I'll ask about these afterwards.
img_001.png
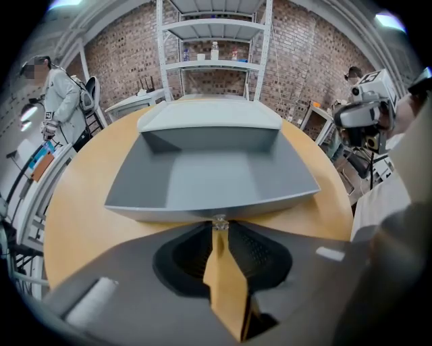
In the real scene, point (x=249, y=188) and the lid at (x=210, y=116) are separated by 127 mm, point to point.
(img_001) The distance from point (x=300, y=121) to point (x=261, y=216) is 2253 mm.
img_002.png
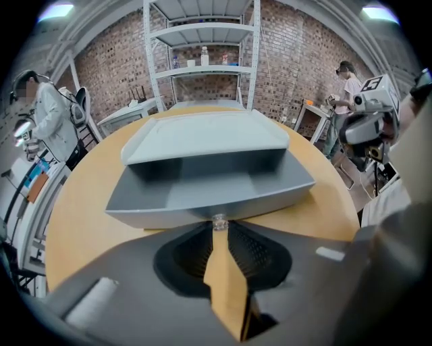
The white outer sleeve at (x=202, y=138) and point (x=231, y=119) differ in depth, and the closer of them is the white outer sleeve at (x=202, y=138).
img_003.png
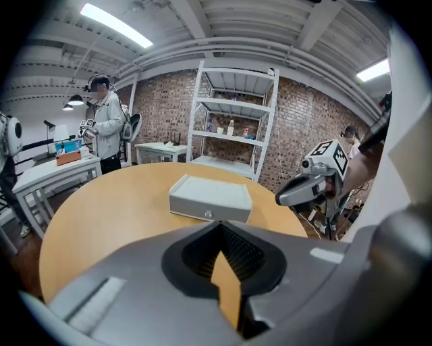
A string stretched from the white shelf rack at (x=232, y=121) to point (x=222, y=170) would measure 720 mm.
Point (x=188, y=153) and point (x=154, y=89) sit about 2025 mm from each other.
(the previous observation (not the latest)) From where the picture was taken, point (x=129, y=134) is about 326 mm away.
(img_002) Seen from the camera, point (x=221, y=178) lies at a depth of 171 mm.
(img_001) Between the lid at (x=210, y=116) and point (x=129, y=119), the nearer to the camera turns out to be the lid at (x=210, y=116).
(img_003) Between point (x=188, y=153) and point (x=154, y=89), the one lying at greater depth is point (x=154, y=89).
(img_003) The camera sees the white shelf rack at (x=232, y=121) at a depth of 1168 mm.
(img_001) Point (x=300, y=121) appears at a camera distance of 1493 mm.
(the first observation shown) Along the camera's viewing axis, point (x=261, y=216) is 129 mm out.
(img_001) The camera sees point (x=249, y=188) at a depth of 145 mm.
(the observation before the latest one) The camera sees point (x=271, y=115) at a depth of 1517 mm.
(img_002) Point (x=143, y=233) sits 113 mm from the camera.
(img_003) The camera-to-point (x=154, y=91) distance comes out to 1745 mm.
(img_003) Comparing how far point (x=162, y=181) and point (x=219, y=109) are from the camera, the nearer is point (x=162, y=181).
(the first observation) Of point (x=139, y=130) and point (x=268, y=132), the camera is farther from point (x=268, y=132).
